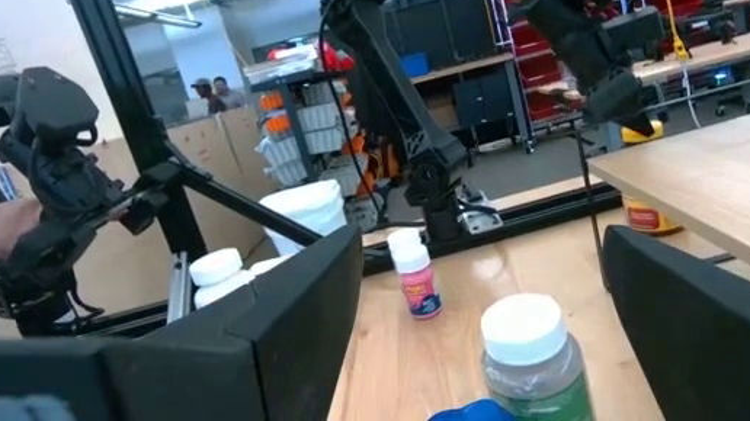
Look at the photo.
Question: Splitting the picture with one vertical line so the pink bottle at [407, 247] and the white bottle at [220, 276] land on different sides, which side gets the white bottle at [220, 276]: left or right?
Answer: Left

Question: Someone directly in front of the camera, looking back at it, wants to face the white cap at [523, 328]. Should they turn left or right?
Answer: Left

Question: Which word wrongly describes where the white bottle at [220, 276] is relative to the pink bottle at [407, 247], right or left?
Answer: Right

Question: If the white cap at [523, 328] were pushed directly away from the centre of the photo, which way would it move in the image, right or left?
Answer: Right

